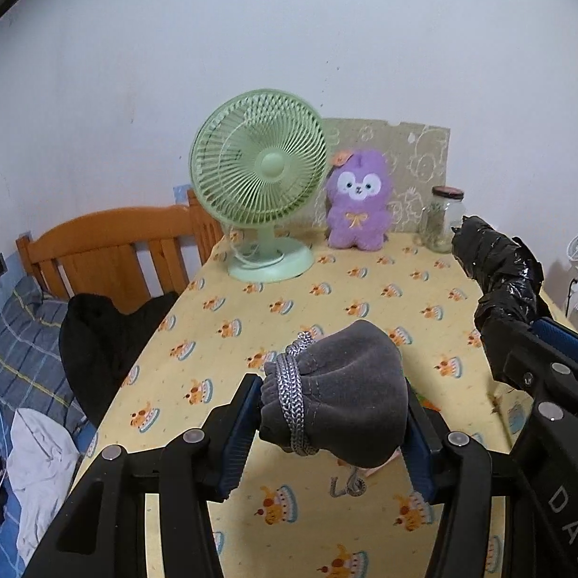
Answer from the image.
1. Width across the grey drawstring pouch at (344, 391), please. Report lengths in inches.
2.0 inches
